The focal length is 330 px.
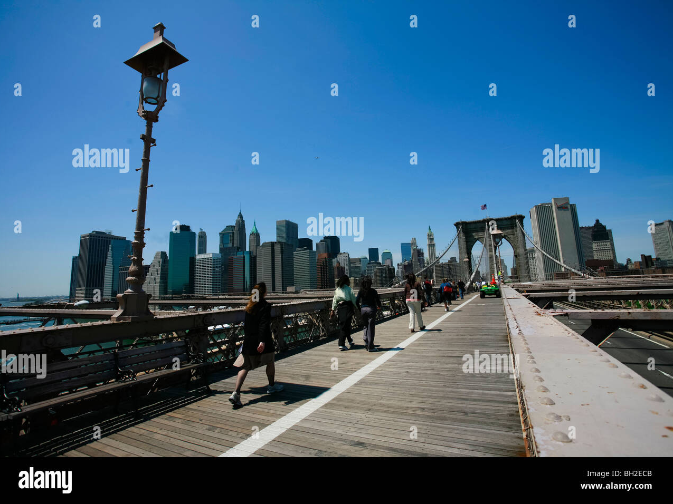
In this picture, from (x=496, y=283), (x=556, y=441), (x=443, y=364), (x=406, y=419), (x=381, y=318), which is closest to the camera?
(x=556, y=441)

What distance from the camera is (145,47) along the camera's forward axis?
6615 mm

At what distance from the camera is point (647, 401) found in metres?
1.64

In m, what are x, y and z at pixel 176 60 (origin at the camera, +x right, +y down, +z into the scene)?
(-3.37, -4.01, 6.94)

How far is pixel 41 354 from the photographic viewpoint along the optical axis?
4.10 m

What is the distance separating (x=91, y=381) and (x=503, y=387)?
5.73 meters

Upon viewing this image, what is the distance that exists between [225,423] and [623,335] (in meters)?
52.4

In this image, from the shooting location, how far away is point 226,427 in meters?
3.94

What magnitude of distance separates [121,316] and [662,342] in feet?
158

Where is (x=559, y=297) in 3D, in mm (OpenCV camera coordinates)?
(13366, 2755, 19845)

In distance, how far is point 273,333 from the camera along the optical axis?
8413 millimetres

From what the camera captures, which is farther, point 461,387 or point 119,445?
point 461,387

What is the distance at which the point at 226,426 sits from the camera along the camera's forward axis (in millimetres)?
3975

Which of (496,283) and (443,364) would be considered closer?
(443,364)

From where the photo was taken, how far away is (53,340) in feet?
13.4

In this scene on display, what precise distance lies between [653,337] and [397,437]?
158 feet

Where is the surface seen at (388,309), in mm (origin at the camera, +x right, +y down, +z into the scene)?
(2769, 3082, 17695)

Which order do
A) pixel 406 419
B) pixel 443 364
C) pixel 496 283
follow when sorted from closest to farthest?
1. pixel 406 419
2. pixel 443 364
3. pixel 496 283

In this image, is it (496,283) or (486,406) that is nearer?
(486,406)

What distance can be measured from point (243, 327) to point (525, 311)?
19.4ft

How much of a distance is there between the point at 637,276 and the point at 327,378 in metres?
40.8

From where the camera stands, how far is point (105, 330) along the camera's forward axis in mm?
4775

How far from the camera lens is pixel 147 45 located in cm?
663
